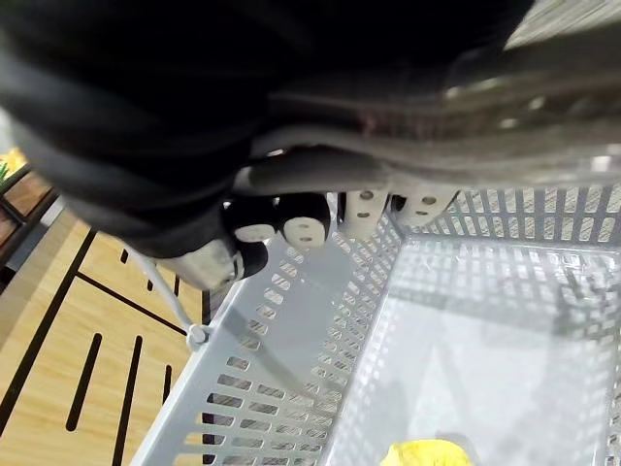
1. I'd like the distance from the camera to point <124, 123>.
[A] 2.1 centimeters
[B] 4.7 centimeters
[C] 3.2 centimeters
[B]
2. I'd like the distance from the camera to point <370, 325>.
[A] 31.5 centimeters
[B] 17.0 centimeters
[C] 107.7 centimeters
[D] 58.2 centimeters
[A]
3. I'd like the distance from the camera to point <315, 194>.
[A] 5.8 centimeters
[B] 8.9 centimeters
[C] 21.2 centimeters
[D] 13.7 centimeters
[B]
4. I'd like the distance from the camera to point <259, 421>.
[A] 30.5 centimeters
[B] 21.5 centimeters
[B]
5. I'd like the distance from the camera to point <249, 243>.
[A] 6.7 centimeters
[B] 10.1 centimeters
[B]
